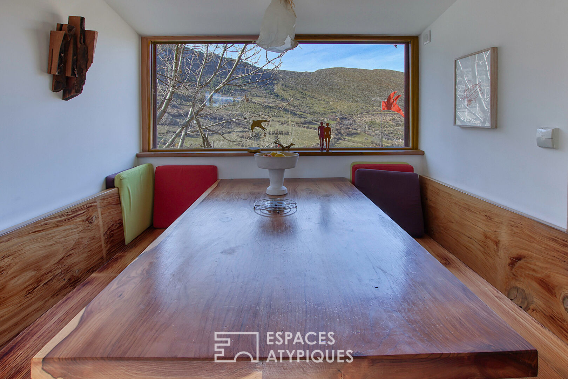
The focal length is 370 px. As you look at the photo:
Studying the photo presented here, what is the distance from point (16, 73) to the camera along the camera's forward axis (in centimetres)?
162

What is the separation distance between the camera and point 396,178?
268 cm

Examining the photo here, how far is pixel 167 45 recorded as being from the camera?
10.0ft

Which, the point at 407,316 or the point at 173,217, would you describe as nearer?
the point at 407,316

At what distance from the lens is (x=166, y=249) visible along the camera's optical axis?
1205mm

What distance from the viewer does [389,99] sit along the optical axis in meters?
3.13

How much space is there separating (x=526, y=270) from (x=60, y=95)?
245cm

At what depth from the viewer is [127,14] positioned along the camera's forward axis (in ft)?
8.37

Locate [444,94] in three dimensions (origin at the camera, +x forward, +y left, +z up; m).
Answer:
(2.57, -1.13, 0.67)

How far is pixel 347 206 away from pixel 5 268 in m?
1.49

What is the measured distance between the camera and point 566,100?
1479 mm

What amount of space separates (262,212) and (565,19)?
148cm

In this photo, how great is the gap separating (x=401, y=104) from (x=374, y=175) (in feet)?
2.82

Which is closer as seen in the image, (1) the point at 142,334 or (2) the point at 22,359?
(1) the point at 142,334

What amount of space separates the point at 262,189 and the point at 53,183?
1.14 m

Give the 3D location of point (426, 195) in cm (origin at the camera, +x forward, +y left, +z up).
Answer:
(276, -108, -5)

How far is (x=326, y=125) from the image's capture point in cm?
308

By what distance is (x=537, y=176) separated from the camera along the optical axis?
5.49 ft

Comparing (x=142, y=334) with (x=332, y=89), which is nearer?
(x=142, y=334)

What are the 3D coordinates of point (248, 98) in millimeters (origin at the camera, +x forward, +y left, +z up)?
(3109, 306, 778)

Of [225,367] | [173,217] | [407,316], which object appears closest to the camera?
[225,367]

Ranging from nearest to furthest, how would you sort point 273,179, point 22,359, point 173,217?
point 22,359
point 273,179
point 173,217

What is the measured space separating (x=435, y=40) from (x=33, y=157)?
2666 millimetres
